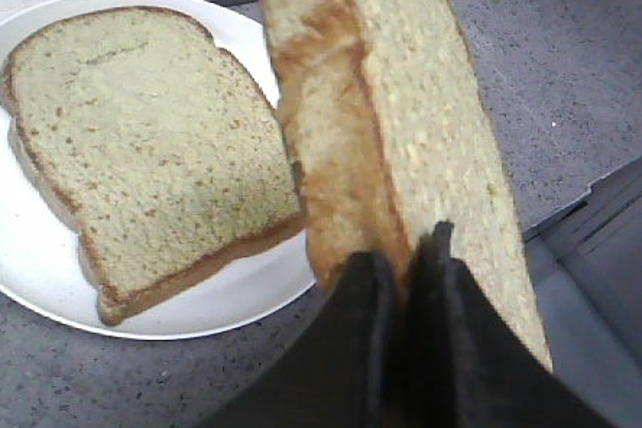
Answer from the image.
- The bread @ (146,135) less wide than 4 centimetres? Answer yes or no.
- no
